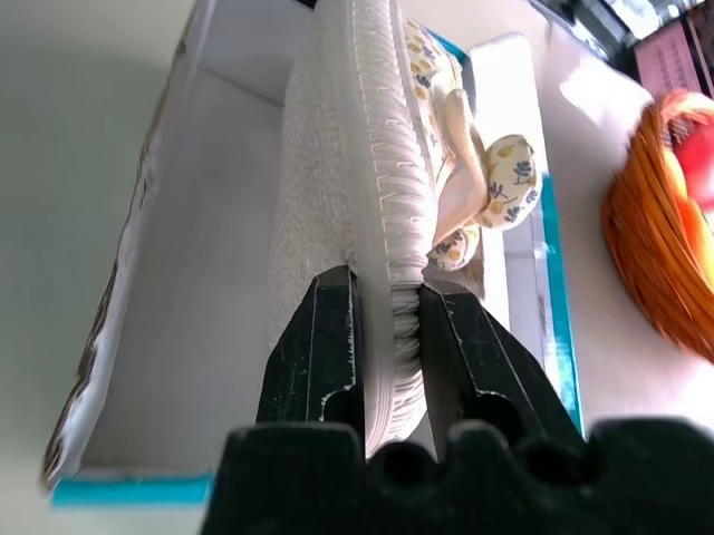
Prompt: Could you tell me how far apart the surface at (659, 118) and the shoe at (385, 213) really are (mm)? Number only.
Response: 315

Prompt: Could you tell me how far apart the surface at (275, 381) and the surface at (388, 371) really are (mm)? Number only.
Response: 32

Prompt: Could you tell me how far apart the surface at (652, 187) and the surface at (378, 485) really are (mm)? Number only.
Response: 317

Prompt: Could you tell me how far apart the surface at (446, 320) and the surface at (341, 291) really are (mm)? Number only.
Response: 20

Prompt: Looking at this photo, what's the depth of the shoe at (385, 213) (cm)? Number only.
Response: 9.3

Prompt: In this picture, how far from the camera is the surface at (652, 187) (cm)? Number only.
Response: 29.1

